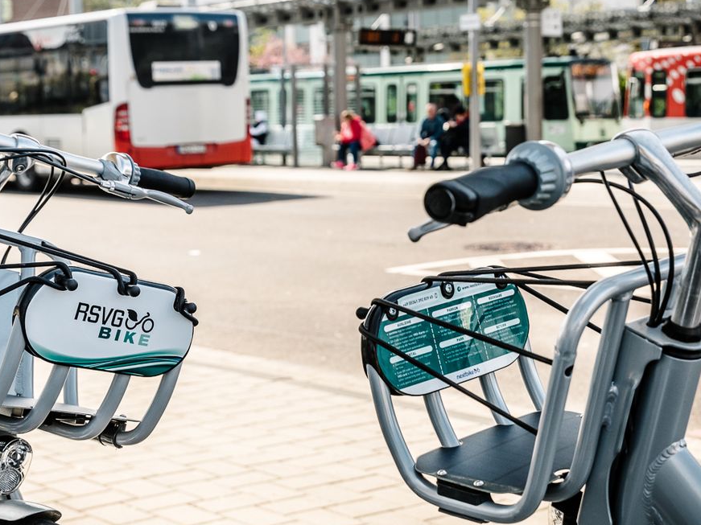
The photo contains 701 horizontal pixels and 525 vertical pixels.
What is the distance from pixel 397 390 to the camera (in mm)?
2126

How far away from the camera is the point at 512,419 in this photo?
2.05 meters

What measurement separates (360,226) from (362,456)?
10.5m

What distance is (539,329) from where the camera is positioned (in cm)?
892

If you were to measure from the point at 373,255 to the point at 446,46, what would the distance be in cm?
3311

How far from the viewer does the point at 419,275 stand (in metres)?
10.8

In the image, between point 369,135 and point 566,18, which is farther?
point 566,18

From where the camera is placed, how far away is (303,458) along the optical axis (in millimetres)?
5456

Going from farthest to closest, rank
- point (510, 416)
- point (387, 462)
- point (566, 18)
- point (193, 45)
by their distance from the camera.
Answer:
1. point (566, 18)
2. point (193, 45)
3. point (387, 462)
4. point (510, 416)

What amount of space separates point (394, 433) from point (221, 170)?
29.4 meters

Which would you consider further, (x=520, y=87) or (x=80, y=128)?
(x=520, y=87)

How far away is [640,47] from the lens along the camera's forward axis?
50541mm

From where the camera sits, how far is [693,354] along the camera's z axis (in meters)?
1.83

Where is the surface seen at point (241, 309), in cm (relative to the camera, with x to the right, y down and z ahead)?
(-82, 35, 993)

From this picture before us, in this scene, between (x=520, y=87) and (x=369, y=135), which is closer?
(x=369, y=135)

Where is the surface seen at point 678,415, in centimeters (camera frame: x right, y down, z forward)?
(45, 21, 185)

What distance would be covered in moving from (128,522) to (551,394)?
3.05m

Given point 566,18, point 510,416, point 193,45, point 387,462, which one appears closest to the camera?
point 510,416

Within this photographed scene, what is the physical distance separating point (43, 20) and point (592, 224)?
12.4 meters

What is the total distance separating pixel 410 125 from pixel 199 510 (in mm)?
33546

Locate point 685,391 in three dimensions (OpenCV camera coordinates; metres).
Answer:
(0.46, 0.18, 1.84)

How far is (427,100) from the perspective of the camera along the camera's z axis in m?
37.5

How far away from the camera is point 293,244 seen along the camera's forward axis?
46.5 feet
